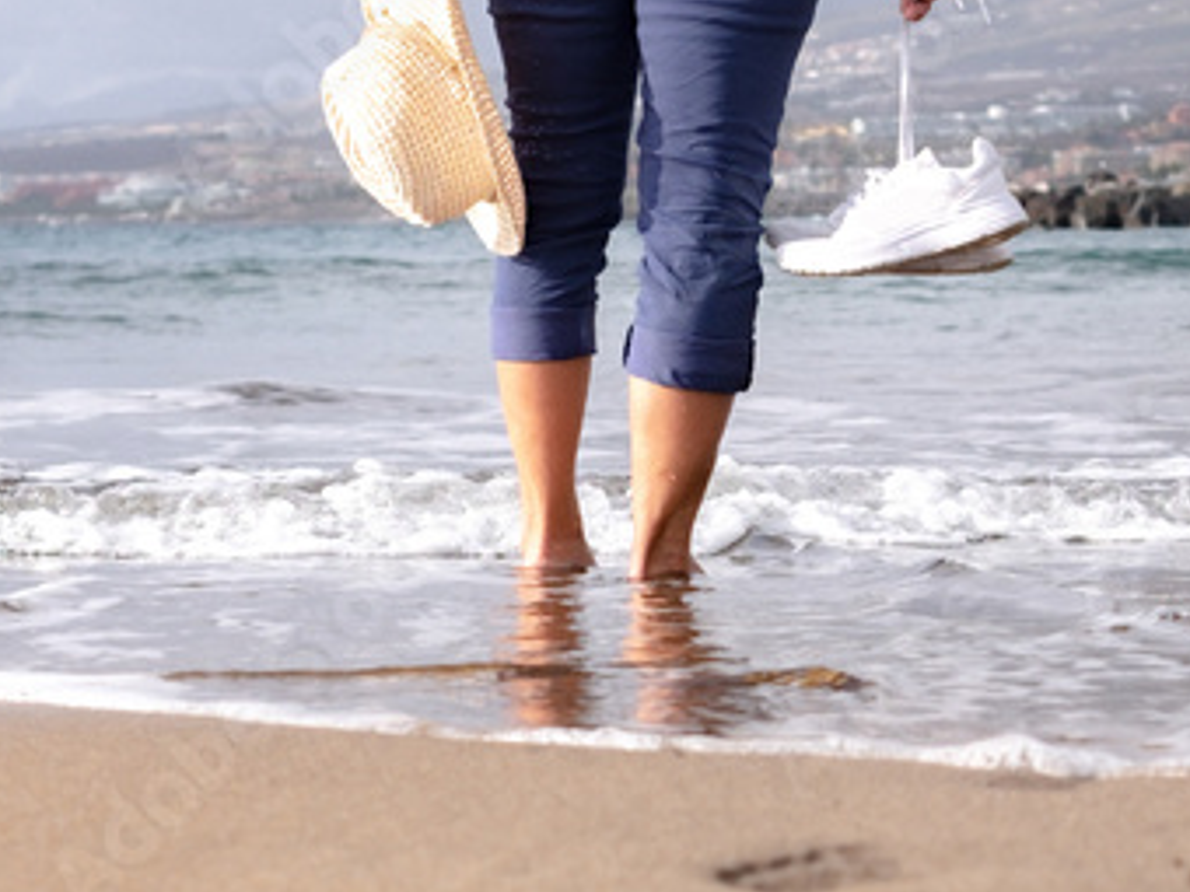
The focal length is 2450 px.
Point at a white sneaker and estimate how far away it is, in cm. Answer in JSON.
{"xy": [911, 222], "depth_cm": 275.6}
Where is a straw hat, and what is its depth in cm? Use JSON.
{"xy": [425, 106], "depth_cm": 275.6}
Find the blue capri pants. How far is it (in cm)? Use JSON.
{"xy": [687, 85], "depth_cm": 277.5}
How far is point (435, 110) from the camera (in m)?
2.759
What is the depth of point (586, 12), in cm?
283.7
